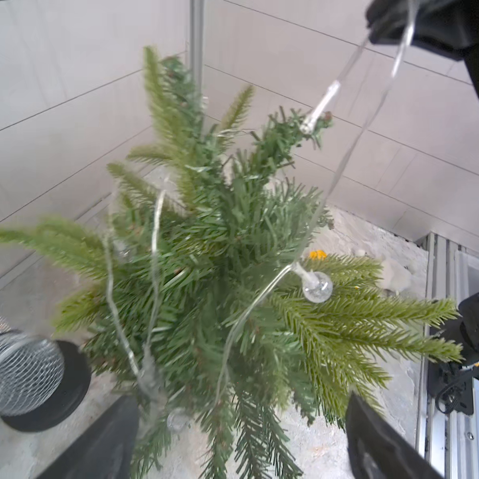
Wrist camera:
To find the tree at pixel (307, 348) in the image after spotting the mic at pixel (30, 373), should I look left or right?
1) right
2) left
Answer: 1
Suppose a toy car drives from the mic at pixel (30, 373) straight to the photo's right side. Does it have to cross the middle of the photo?
1) yes
2) no
Answer: 1
